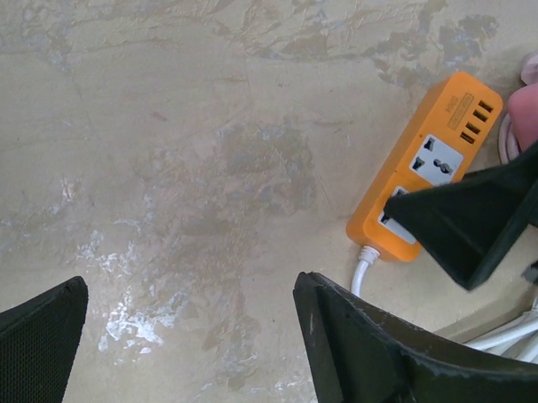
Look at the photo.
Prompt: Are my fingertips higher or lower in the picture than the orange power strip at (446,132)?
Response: In the picture, the fingertips appear lower than the orange power strip at (446,132).

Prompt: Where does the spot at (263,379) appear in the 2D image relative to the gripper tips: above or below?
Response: In the 2D image, the spot at (263,379) is below the gripper tips.

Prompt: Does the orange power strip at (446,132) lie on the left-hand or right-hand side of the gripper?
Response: Hmm, right.

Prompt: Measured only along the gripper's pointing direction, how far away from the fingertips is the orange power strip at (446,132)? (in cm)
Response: The orange power strip at (446,132) is 16.5 centimeters ahead.

